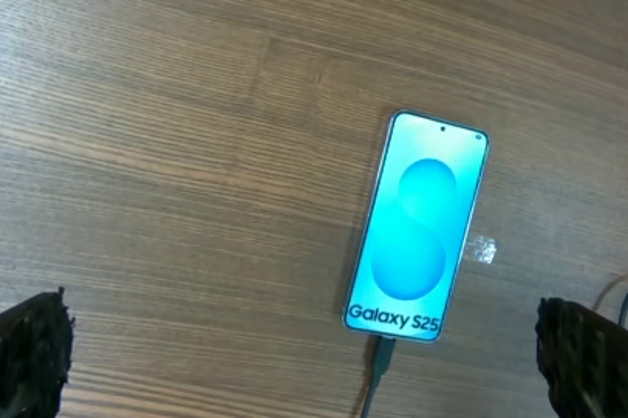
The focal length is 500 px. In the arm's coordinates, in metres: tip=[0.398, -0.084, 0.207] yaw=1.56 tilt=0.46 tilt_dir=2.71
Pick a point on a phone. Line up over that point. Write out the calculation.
Phone: at (433, 154)
Spot straight below the gripper: (240, 185)
Gap right in the picture ≈ 0.125 m
Gap up in the picture ≈ 0.020 m
Picture right, in the arm's axes = (cos(yaw), sin(yaw)) = (cos(1.56), sin(1.56)) = (0.011, 1.000)
Picture up, in the arm's axes = (-sin(yaw), cos(yaw)) = (-1.000, 0.011)
Move = gap right × picture right + gap up × picture up = 0.125 × (0.011, 1.000) + 0.020 × (-1.000, 0.011) = (-0.019, 0.125) m
Goal = tip + move = (0.398, -0.084) + (-0.019, 0.125) = (0.379, 0.041) m
Length of the move = √((-0.019)² + 0.125²) = 0.126 m
Lined up before the move (within 0.02 m)? 0.126 ≥ 0.02, so no
